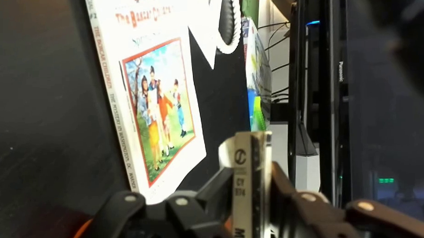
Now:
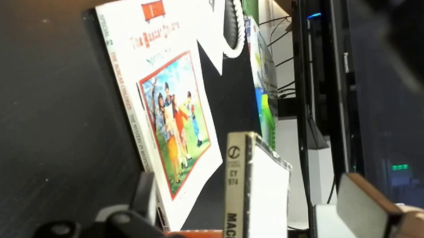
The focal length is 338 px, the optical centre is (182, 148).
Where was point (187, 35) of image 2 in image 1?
[178, 22]
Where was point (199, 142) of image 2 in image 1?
[183, 133]
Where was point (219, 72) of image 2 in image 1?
[211, 66]
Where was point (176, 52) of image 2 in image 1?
[166, 37]
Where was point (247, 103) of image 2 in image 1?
[238, 101]
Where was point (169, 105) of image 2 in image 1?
[153, 89]
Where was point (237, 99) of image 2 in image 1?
[228, 96]
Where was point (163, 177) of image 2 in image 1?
[141, 162]
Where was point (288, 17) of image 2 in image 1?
[287, 23]
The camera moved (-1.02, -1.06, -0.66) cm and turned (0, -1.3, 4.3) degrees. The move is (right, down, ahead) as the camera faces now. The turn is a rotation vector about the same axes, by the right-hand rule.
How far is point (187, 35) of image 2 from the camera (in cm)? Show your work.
Match in image 1: (178, 22)
Lens distortion: small
With the camera's turn undone = (178, 22) rotated by (0, 1.3, -4.3) degrees = (176, 22)
Shift in y = 22 − 35 = -13 px
Pixels from centre = 22 − 148 = -126 px
Depth = (focal length × move down − pixels from centre × move ahead) ÷ shift = (338 × (-1.06) − (-126) × (-0.66)) ÷ (-13) = (-358.28 − 83.16) ÷ (-13) = -441.44 ÷ (-13) = 34.0 cm
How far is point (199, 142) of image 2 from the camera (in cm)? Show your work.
Match in image 1: (183, 133)
Lens distortion: small
With the camera's turn undone = (183, 133) rotated by (0, 1.3, -4.3) degrees = (190, 133)
Shift in x = 190 − 199 = -9 px, too small to triangulate
Depth ≈ 35.5 cm
